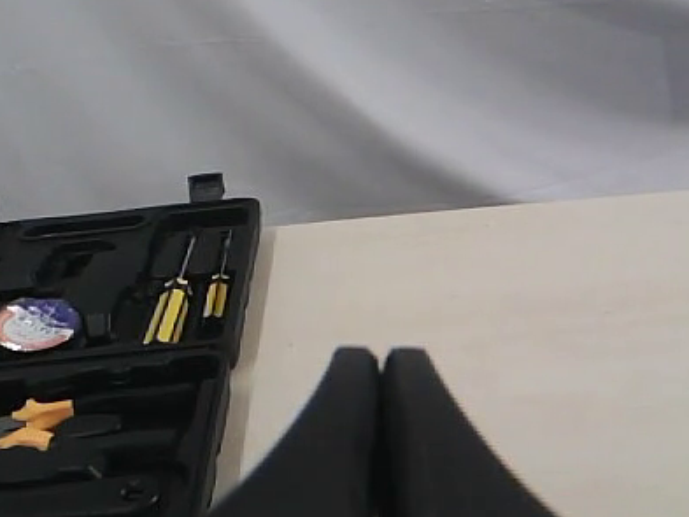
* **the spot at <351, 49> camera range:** 105.6 centimetres
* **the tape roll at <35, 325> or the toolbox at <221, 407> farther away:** the tape roll
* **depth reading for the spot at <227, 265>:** 61.7 centimetres
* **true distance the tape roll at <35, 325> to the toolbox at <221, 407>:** 15.4 centimetres
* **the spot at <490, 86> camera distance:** 104.6 centimetres
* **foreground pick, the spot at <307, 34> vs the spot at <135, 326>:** the spot at <135, 326>
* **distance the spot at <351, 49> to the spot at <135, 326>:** 59.5 centimetres
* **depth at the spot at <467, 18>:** 101.3 centimetres
